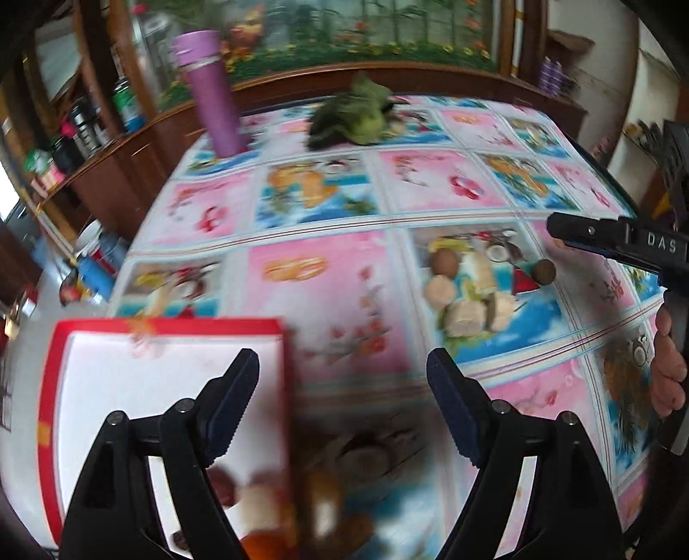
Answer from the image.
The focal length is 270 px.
1. The pink-and-blue fruit-print tablecloth @ (345,302) from the purple bottle @ (211,91), distance (mm)?
About 349mm.
2. Taking depth into account, what's the distance between the leafy green vegetable @ (362,116) and the surface at (425,433) (mm)?
Just about 337mm.
3. Need to know how much deeper the purple bottle @ (211,91) is than the pink-and-blue fruit-print tablecloth @ (345,302). Answer in mm.
72mm.
4. How far is the small round brown fruit @ (545,272) to the surface at (443,488) (mm)?
Best guess: 183mm.
5. Camera-wise, the surface at (531,468) or the leafy green vegetable @ (362,116), which is closer?
The nearer one is the surface at (531,468).
6. the depth at the red-rimmed white tray @ (172,328) (mm)?
163mm from the camera.
7. From the camera's point of view, is the surface at (425,433) more than 300mm away?
No
8. How far does the camera sit from the small round brown fruit @ (545,272) (mm)?
Its depth is about 175mm.
